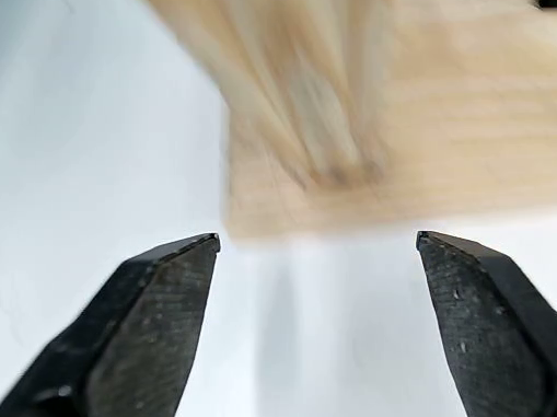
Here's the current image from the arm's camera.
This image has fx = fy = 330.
What is the distance between the camera and the surface at column 100, row 322, in centimeters? Digits only. 6
how much further back is the surface at column 208, row 205 compared to the surface at column 467, row 302
Answer in centimeters. Digits only. 11
I want to know how far the surface at column 462, row 152 is from the camera. Answer in centimeters. Digits only. 16
